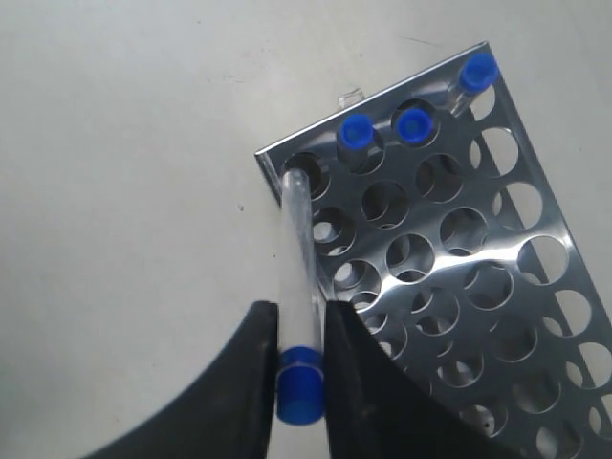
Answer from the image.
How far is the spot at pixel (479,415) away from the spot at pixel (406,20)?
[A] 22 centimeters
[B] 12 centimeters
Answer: [A] 22 centimeters
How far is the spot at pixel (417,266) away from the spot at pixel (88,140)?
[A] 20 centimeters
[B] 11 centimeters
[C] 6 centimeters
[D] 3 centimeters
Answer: [A] 20 centimeters
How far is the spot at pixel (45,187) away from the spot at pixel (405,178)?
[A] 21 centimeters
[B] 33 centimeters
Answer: [A] 21 centimeters
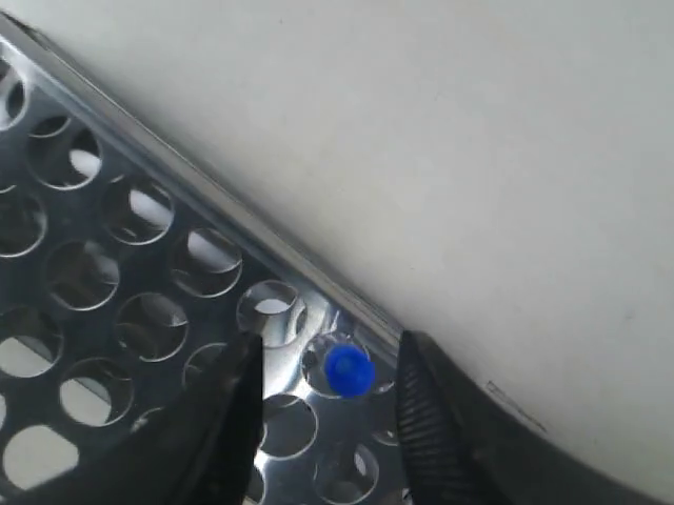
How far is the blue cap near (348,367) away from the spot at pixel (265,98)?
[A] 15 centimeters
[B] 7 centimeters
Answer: [A] 15 centimeters
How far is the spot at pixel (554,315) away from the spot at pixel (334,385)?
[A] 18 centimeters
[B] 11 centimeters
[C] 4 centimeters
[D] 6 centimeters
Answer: [A] 18 centimeters
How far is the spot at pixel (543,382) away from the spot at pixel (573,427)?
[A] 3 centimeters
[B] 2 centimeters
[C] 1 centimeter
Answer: [A] 3 centimeters
